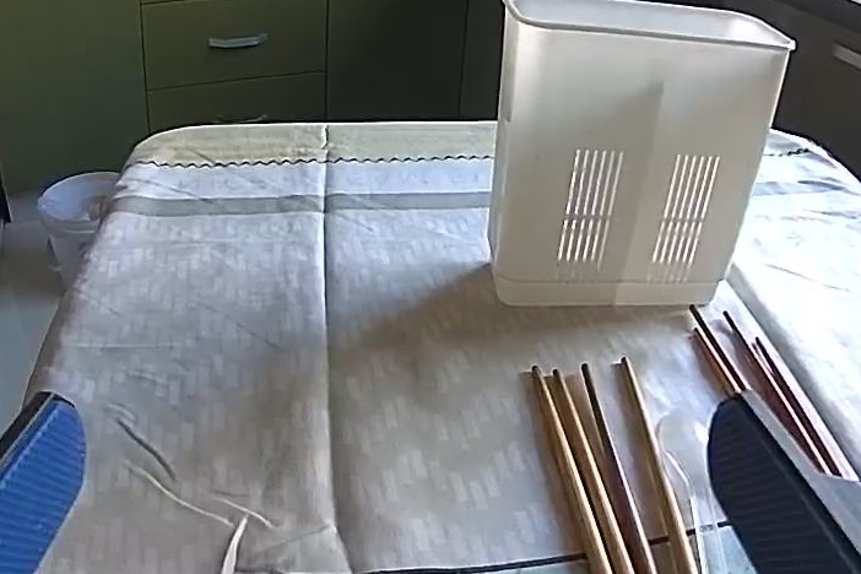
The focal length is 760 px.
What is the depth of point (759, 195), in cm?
54.2
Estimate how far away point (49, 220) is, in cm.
150.3
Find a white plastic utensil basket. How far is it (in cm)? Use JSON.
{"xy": [634, 112], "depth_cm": 34.9}
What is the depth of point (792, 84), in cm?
108.6
